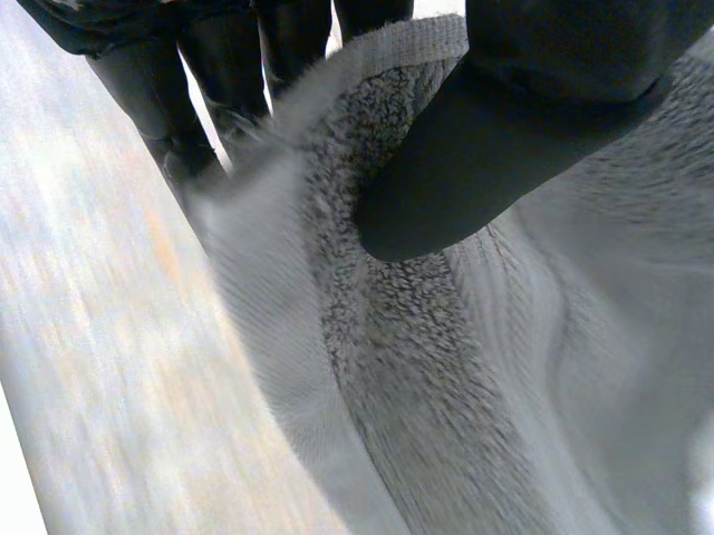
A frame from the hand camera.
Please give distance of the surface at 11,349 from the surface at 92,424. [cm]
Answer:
13.3
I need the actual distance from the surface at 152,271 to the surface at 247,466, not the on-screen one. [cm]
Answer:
27.0
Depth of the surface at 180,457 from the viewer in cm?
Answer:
51.9
